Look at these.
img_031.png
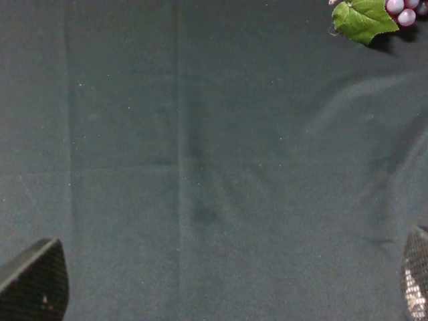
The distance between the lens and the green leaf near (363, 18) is 0.452 m.
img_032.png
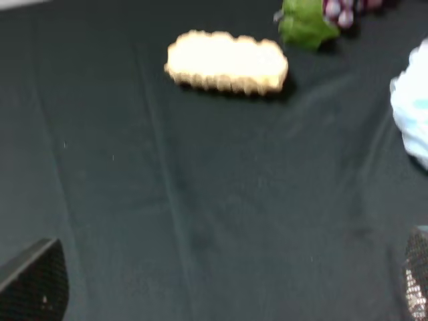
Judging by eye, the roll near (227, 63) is 0.468 m from the camera.
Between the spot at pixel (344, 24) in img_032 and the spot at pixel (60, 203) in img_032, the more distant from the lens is the spot at pixel (344, 24) in img_032.
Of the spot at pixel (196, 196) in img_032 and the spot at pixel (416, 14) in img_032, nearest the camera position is the spot at pixel (196, 196) in img_032.
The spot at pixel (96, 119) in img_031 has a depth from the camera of 0.414 m.
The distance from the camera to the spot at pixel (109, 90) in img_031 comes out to 0.433 m.
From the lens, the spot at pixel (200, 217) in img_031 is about 0.362 m away.
